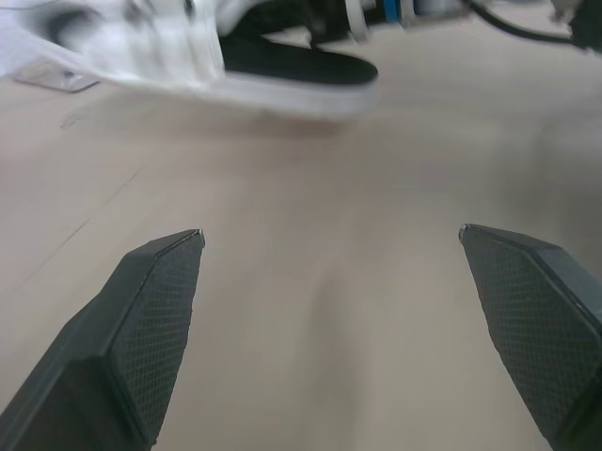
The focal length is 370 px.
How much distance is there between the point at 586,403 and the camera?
58 millimetres

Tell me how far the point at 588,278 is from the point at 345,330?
0.12 m

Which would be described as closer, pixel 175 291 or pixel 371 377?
pixel 175 291

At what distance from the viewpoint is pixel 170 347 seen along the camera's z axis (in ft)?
0.25

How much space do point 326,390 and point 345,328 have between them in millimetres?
32

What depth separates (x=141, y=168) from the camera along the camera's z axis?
0.30 meters

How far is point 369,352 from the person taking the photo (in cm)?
15.7

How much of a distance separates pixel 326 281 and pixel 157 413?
12.8 centimetres

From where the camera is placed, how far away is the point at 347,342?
0.535 ft

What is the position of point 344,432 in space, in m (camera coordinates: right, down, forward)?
(0.015, 0.073, 0.129)

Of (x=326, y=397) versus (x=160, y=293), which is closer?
(x=160, y=293)

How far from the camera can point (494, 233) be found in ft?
0.28

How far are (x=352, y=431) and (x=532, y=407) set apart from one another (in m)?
0.07

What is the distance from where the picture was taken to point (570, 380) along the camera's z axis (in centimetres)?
6.1

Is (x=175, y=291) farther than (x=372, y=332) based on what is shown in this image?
No

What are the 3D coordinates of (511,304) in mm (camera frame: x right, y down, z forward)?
(44, 17, 78)

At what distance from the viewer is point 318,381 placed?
148 mm
